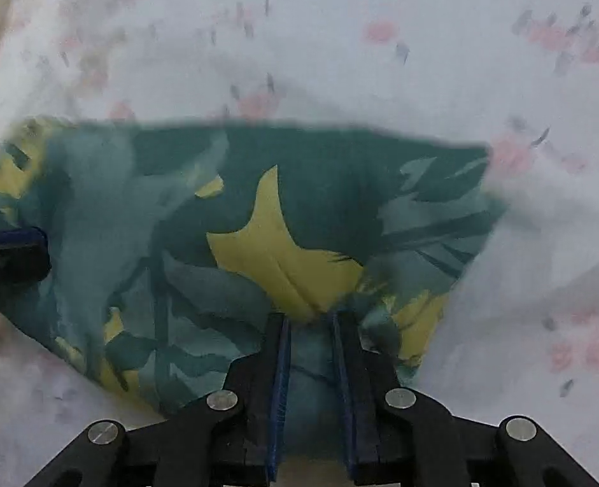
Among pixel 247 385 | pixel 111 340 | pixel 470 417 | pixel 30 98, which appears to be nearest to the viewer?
pixel 247 385

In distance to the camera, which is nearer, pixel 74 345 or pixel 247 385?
pixel 247 385

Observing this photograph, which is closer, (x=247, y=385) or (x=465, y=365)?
(x=247, y=385)

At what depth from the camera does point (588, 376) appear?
97mm

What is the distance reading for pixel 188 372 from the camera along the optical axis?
129 millimetres

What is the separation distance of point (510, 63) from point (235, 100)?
126 mm

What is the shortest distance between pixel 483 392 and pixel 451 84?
4.66 inches

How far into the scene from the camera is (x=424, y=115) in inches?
5.62

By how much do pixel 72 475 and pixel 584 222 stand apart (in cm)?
16.0

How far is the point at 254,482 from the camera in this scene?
0.218 ft

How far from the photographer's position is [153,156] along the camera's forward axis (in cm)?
14.2

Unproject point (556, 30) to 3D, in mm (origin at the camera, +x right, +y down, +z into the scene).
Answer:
(116, -95, 129)

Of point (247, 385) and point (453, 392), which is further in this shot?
point (453, 392)

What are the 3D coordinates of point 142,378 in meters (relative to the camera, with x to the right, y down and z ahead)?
(-0.058, 0.050, 0.131)

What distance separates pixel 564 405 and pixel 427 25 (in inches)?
6.49

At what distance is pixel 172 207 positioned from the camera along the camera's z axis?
134 mm

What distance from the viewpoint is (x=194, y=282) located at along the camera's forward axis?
131mm

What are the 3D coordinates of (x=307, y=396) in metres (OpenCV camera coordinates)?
(0.002, 0.045, 0.110)

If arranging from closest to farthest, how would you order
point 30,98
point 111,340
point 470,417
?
point 470,417
point 111,340
point 30,98

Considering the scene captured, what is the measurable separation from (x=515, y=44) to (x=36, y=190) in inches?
9.01

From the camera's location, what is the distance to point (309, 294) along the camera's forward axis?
0.389ft

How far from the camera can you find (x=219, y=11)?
0.659 ft

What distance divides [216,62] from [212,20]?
0.039 meters
